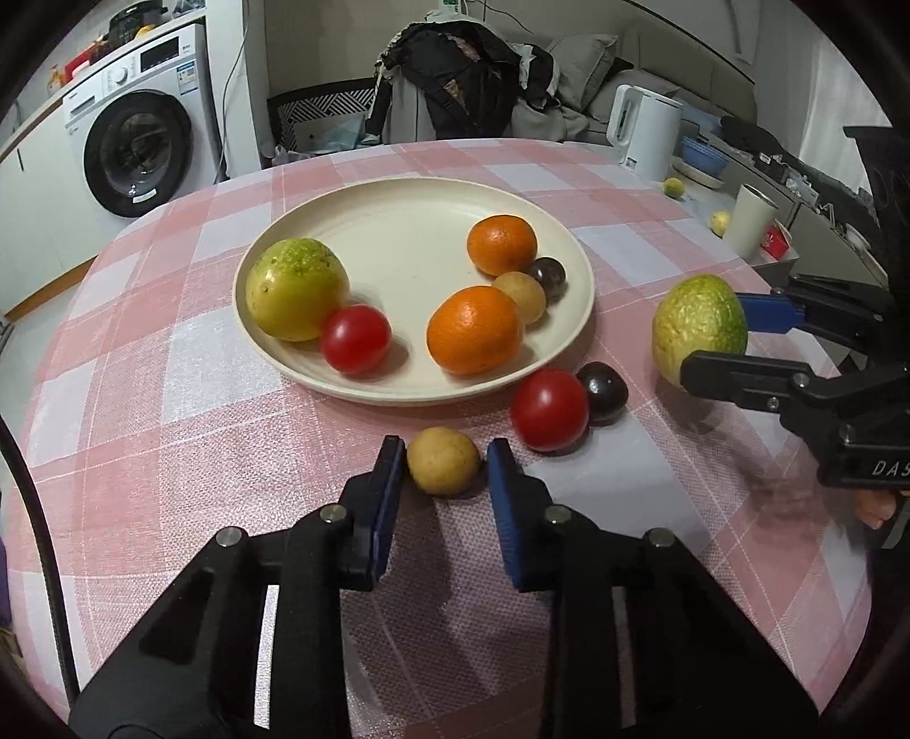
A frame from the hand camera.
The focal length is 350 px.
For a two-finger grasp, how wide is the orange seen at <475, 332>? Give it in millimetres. 46 mm.
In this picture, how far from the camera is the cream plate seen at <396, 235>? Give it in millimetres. 272 mm.
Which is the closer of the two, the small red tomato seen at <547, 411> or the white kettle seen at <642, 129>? The small red tomato.
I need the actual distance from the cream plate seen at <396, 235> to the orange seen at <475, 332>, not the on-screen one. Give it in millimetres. 153 mm.
